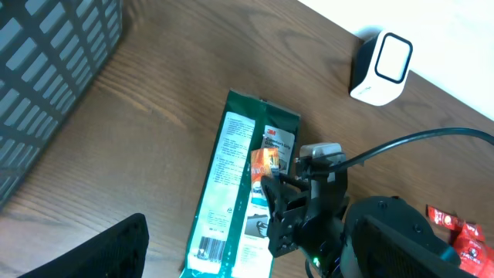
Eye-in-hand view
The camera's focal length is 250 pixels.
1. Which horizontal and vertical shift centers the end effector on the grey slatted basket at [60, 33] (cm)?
left 15.8 cm, then up 6.0 cm
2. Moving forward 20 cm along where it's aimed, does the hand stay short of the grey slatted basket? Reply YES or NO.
NO
